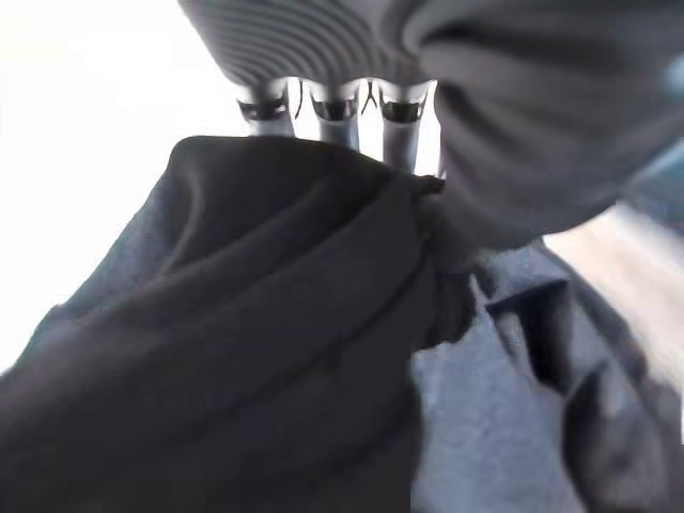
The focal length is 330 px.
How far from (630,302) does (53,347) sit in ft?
0.716

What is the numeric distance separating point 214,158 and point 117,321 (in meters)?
0.041

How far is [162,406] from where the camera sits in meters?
0.055

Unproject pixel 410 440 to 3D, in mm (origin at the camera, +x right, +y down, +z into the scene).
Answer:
(12, 33, 66)

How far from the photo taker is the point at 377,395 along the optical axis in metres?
0.065

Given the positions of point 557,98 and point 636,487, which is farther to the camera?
point 636,487

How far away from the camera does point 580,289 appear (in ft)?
0.363

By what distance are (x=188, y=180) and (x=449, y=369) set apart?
75mm

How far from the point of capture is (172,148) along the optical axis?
8.3 cm

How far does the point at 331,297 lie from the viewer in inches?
2.57

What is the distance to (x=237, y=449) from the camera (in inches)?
2.21

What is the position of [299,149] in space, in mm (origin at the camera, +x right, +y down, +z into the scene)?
(-12, -31, 80)

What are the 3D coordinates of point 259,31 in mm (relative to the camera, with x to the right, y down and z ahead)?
(-17, -45, 60)

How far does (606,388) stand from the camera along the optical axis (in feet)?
0.293

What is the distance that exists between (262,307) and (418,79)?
0.059 metres

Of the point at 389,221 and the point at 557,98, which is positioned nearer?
the point at 557,98

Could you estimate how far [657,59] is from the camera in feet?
0.119

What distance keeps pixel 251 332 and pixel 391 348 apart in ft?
0.093

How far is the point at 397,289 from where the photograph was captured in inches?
2.85
